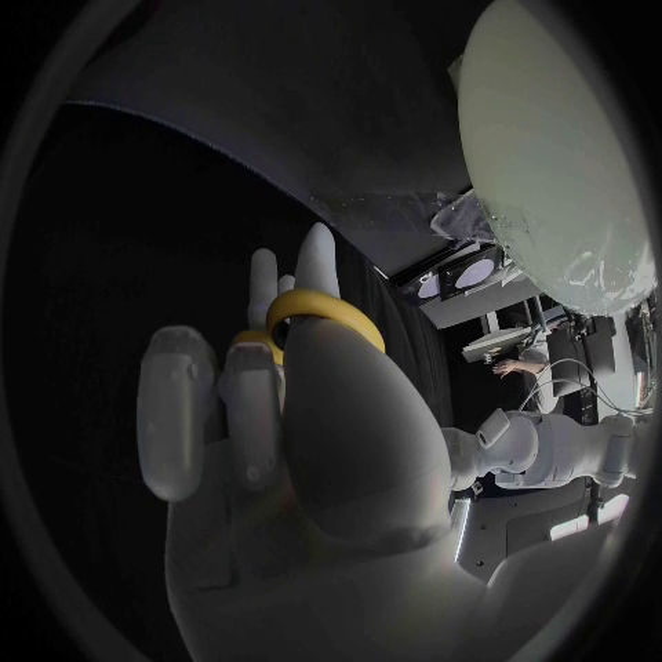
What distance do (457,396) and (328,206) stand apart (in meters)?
2.604

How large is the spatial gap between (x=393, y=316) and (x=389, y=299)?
88 millimetres

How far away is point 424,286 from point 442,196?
19.4 centimetres

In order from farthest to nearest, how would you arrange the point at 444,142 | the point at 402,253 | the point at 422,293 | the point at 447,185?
the point at 422,293 → the point at 402,253 → the point at 447,185 → the point at 444,142

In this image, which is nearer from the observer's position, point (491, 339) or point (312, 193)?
point (312, 193)

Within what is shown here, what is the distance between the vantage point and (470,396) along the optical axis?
1823 mm

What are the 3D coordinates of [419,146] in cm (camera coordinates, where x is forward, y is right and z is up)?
(13.4, 9.3, 14.4)

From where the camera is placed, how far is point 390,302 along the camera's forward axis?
1139mm

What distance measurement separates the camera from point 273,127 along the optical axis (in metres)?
0.122

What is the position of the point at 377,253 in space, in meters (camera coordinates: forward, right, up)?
(0.282, 0.083, 0.099)

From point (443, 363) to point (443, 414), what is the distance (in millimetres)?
565

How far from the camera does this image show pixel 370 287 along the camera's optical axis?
0.956 metres

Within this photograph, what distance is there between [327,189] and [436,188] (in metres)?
0.129

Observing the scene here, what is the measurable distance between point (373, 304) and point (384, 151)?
0.811 m

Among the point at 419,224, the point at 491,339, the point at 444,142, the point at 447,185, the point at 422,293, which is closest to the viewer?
the point at 444,142

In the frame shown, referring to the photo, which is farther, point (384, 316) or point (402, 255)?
point (384, 316)

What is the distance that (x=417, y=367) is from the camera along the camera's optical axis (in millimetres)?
1273

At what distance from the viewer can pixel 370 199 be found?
0.635 feet

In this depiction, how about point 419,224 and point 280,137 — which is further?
point 419,224

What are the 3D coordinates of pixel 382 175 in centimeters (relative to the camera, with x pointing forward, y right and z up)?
(16.8, 6.1, 13.2)

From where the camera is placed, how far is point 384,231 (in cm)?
23.6

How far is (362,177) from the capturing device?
17.1cm

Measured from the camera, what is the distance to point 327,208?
0.663 ft
